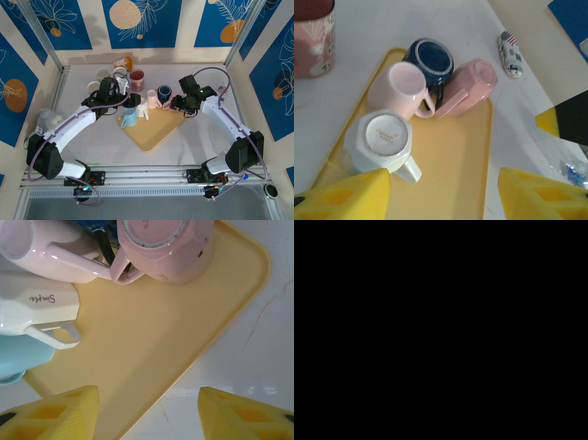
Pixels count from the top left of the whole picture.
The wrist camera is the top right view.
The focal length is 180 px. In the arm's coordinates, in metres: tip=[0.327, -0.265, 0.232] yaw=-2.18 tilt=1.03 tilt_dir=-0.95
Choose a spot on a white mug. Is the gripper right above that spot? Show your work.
White mug: at (383, 137)
Where the gripper would land: (373, 194)
Gap right in the picture ≈ -0.016 m, after correcting for the viewing angle (in raw pixels, the point is right of the landing spot)
Gap up in the picture ≈ 0.051 m
Picture right, in the arm's axes = (cos(yaw), sin(yaw)) = (cos(-2.18), sin(-2.18)) = (-0.572, -0.820)
Picture up, in the arm's axes = (-sin(yaw), cos(yaw)) = (0.820, -0.572)
Move = gap right * picture right + gap up * picture up = -0.016 * (-0.572, -0.820) + 0.051 * (0.820, -0.572) = (0.051, -0.016) m
New position = tip + move = (0.327, -0.265) + (0.051, -0.016) = (0.378, -0.281) m
Length of the move = sqrt(0.051^2 + (-0.016)^2) = 0.053 m
Lined up (within 0.02 m)? 0.053 >= 0.02, so no
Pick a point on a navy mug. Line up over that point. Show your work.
Navy mug: at (432, 57)
Where the gripper would land: (373, 194)
Gap right in the picture ≈ 0.047 m
Gap up in the picture ≈ 0.209 m
Picture right, in the arm's axes = (cos(yaw), sin(yaw)) = (cos(-2.18), sin(-2.18)) = (-0.572, -0.820)
Picture up, in the arm's axes = (-sin(yaw), cos(yaw)) = (0.820, -0.572)
Move = gap right * picture right + gap up * picture up = 0.047 * (-0.572, -0.820) + 0.209 * (0.820, -0.572) = (0.144, -0.158) m
New position = tip + move = (0.327, -0.265) + (0.144, -0.158) = (0.471, -0.423) m
Length of the move = sqrt(0.144^2 + (-0.158)^2) = 0.214 m
Lined up already (within 0.02 m)? 0.214 >= 0.02, so no
